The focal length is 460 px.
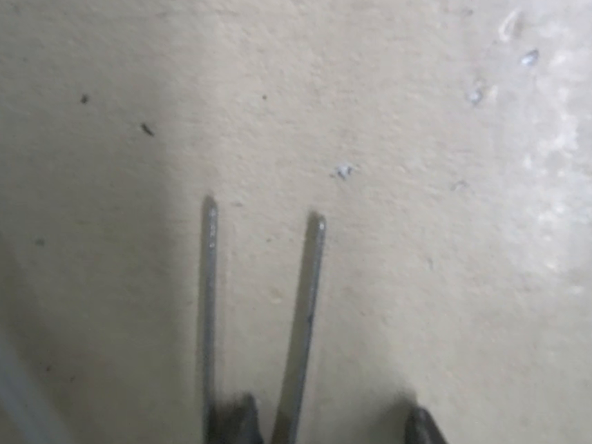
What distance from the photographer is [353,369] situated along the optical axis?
0.10 meters

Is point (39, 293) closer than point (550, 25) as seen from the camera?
No

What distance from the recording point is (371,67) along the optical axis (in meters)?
0.08

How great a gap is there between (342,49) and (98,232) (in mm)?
56

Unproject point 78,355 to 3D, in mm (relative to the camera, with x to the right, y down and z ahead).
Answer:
(-44, 25, 102)

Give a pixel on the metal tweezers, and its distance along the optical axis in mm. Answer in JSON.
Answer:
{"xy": [306, 315], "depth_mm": 94}

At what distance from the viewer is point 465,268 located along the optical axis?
0.288 feet

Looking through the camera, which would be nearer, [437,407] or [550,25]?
[550,25]

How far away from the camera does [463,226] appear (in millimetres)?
85

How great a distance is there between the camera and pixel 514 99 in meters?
0.08

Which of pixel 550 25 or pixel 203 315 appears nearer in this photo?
pixel 550 25

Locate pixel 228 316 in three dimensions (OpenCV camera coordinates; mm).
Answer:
(-13, 17, 96)

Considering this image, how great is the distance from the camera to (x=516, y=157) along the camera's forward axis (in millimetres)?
80

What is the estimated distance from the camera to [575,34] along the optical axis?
2.85 inches

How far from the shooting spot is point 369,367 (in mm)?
96

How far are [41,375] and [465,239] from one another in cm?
9.0

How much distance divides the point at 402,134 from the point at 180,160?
0.04 m

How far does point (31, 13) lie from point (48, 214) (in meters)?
0.03
